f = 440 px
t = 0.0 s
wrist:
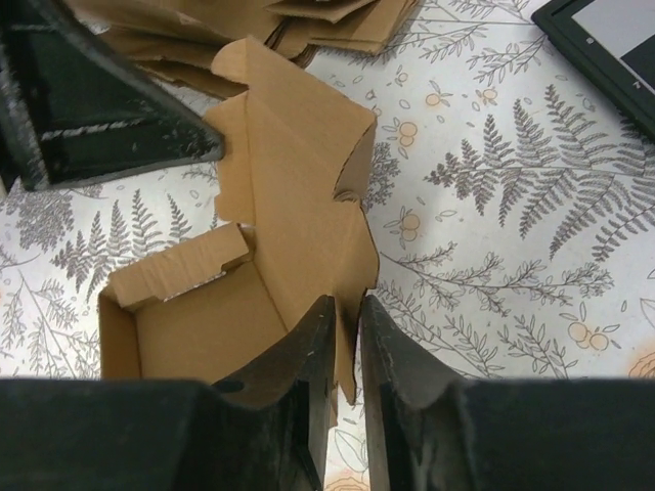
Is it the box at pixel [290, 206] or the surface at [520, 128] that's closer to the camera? box at pixel [290, 206]
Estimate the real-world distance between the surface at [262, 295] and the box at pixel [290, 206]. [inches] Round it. 3
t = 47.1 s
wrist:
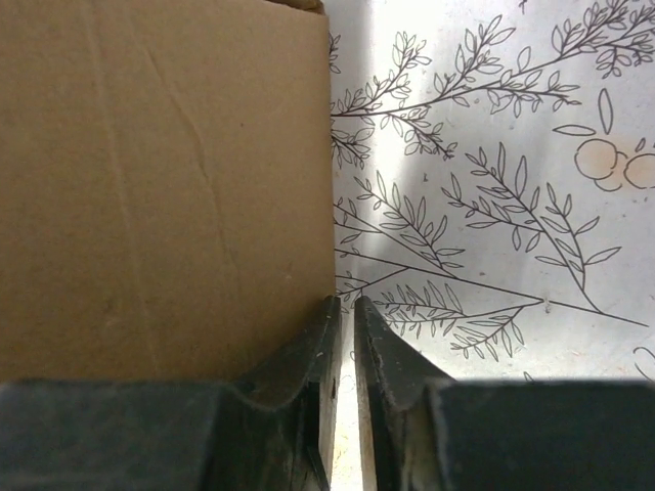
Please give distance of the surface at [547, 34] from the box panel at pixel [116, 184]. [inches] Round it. 4
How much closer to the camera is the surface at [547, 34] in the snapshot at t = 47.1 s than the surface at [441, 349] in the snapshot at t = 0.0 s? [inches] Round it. 5
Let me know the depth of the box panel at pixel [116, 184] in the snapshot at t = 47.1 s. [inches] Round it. 3
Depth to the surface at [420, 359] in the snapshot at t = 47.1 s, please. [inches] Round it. 3
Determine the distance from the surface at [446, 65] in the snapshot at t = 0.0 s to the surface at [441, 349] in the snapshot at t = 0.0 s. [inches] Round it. 7
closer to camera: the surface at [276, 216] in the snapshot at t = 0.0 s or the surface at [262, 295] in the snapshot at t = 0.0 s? surface at [276, 216] in the snapshot at t = 0.0 s
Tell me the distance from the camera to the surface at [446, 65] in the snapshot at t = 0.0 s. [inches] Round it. 11
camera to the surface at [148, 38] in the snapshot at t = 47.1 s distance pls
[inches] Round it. 3
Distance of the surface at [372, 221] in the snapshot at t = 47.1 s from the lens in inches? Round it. 6
